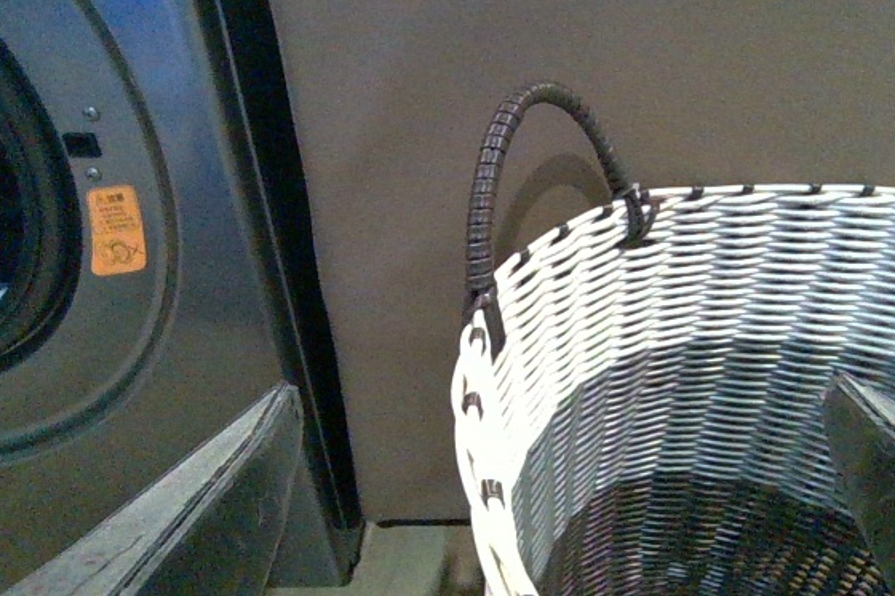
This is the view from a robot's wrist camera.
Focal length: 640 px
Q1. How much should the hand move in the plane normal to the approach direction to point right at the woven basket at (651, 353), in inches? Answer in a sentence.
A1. The sideways and vertical offset from the gripper's axis to the woven basket at (651, 353) is 4.0 inches to the right and 8.6 inches down.

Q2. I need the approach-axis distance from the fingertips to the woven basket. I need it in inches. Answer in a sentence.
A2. Projected onto the approach axis, the distance from the fingertips to the woven basket comes to 10.9 inches.

